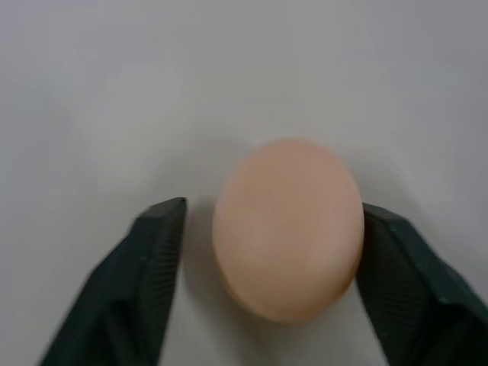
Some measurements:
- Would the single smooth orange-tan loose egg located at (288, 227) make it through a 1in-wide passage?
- No.
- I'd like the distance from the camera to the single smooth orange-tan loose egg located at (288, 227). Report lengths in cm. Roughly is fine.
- Its depth is about 8cm.
